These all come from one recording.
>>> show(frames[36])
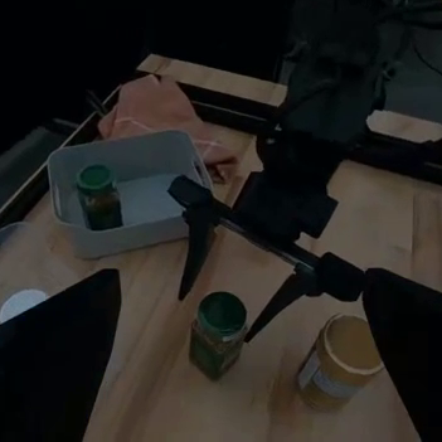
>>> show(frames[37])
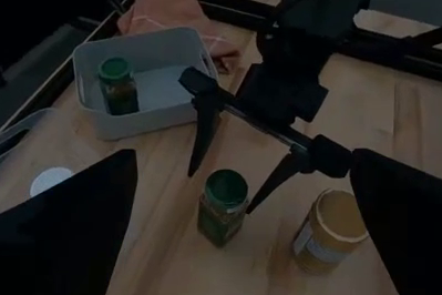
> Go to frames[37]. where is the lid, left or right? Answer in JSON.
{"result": "left"}
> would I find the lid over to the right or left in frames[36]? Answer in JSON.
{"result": "left"}
